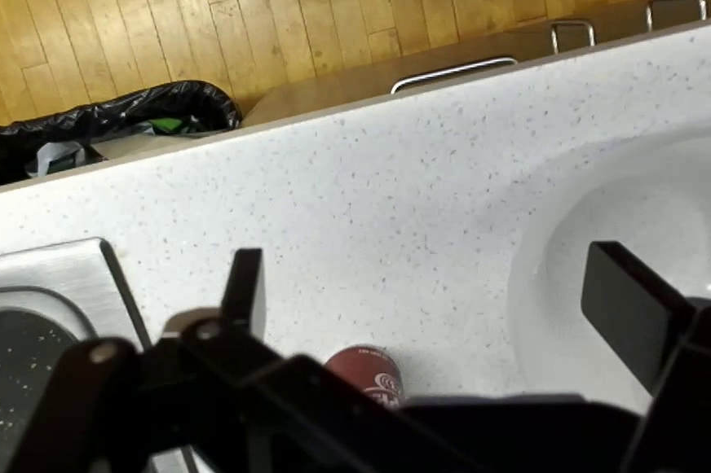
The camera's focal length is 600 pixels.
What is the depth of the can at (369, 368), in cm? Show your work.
Actual span: about 4.9 cm
Edges: (341, 349), (403, 391)
Span in pixels = sqrt((403 - 341)^2 + (391 - 349)^2) = 75 px
Depth = focal length * actual span / span in pixels = 600 * 4.9 / 75 = 39.2 cm
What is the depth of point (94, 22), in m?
1.169
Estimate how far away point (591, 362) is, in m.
0.406
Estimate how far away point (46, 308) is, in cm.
40.4
